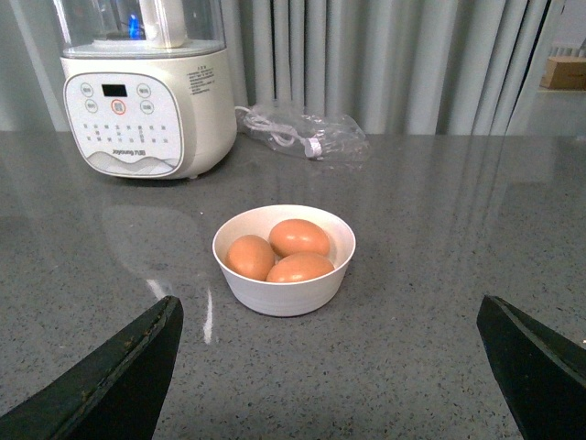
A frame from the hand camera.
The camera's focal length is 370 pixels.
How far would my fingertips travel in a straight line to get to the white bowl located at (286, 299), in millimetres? 175 mm in a straight line.
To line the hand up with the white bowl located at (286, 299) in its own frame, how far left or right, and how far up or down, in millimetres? Move the gripper 14 mm left and 115 mm down.
